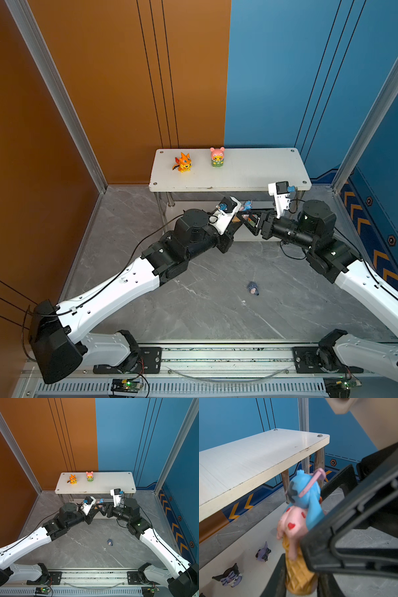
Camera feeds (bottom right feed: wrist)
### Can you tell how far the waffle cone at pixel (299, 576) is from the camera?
From where the picture was taken, the waffle cone at pixel (299, 576) is about 67 mm away.

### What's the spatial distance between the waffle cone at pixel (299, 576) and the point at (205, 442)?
Straight-line distance, the waffle cone at pixel (299, 576) to the point at (205, 442): 521 mm.

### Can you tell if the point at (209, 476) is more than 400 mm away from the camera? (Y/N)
N.

